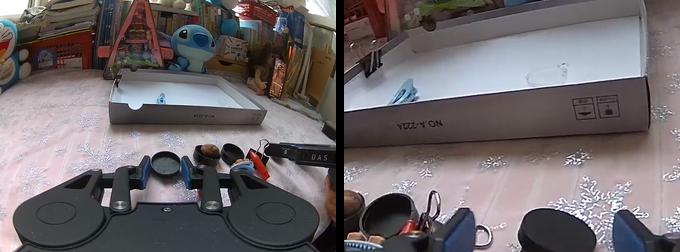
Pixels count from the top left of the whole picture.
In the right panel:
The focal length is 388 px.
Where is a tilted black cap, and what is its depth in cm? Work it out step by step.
Position in the image: (556, 240)
Endpoints: (519, 228), (593, 248)
Size in pixels = √((593 - 519)² + (248 - 228)²) = 77 px
Real size ≈ 3.2 cm
Depth = focal length · real size / size in pixels = 388 · 3.2 / 77 = 16.1 cm
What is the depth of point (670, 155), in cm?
20.2
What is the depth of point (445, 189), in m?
0.221
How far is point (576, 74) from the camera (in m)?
0.311
